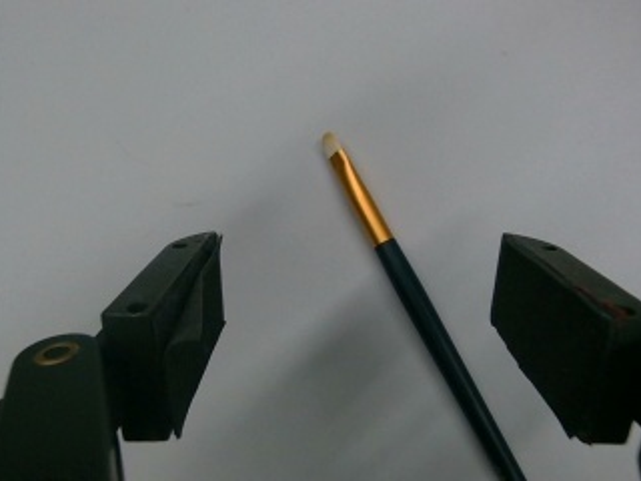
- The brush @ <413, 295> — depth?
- 13.8 cm
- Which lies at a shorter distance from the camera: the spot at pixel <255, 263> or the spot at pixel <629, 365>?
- the spot at pixel <629, 365>
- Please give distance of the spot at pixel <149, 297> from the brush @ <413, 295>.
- 8.8 cm
